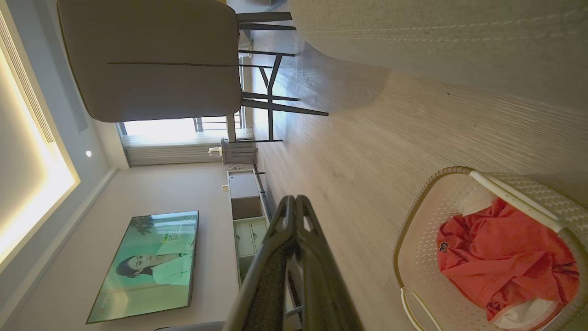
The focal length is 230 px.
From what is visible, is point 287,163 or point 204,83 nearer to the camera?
point 204,83

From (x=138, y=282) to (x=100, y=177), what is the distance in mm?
2366

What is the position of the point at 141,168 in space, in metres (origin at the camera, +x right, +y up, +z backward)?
(-2.641, -0.070, -3.907)

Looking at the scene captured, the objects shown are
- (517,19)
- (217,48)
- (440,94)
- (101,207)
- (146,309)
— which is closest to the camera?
(517,19)

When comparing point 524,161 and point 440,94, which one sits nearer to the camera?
point 524,161

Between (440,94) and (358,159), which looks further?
(358,159)

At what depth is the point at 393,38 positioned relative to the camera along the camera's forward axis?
0.202 meters

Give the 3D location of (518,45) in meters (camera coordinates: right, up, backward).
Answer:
(0.130, 0.069, -0.125)

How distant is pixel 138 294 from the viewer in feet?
6.288

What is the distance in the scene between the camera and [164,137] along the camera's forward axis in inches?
156.79

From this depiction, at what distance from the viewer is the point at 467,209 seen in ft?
1.312

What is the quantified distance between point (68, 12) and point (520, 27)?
101.3 cm

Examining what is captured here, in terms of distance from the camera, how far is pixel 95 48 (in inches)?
26.80

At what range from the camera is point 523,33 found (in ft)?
0.386

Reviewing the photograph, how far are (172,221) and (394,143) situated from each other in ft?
9.234

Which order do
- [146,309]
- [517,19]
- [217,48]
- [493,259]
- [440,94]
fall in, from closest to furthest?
[517,19]
[493,259]
[440,94]
[217,48]
[146,309]

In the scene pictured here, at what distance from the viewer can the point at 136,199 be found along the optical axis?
3168 mm

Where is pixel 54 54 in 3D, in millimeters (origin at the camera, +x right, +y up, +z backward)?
(-2911, 1348, -2612)

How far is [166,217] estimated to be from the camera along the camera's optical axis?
2785 millimetres

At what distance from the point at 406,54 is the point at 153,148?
4.483 metres

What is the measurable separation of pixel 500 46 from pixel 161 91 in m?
0.932

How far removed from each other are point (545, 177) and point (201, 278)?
8.163ft

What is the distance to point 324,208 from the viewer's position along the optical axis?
124.9 centimetres
